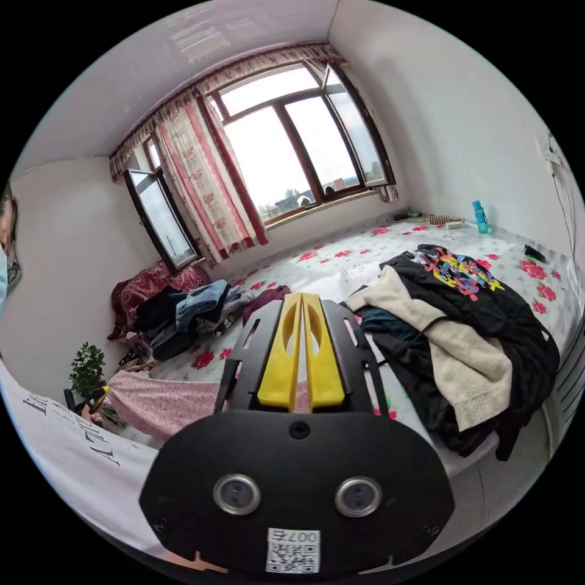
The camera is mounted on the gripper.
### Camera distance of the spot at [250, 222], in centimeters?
168.6

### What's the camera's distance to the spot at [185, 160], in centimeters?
127.1

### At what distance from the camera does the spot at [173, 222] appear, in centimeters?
176.2

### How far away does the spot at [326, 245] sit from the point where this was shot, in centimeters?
164.0

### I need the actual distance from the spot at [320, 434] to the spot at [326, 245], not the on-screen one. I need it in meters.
1.724

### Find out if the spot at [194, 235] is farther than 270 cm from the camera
no

